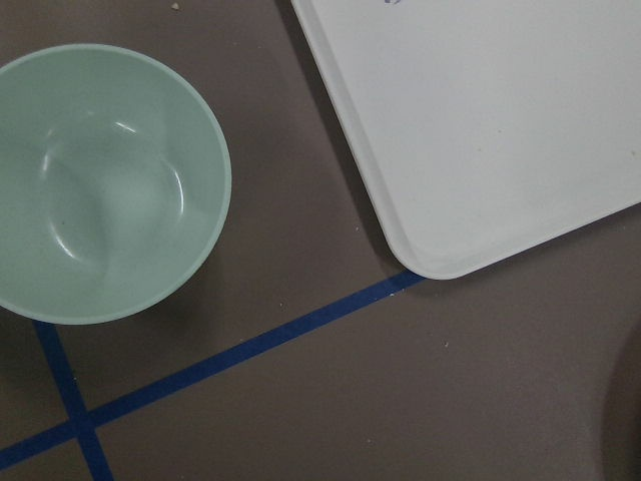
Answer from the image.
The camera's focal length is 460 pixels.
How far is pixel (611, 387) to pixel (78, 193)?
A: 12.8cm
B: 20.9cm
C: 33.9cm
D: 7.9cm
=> C
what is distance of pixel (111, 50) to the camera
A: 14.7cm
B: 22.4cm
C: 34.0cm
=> B
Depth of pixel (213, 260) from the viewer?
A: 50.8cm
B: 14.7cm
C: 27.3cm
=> C
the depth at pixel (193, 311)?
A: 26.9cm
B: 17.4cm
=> A
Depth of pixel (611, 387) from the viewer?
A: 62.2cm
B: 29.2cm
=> B
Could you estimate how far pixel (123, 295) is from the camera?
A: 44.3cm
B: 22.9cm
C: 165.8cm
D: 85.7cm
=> B
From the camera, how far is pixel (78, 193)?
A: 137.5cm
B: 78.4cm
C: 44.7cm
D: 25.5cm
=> D
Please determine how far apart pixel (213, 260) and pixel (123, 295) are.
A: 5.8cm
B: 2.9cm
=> A
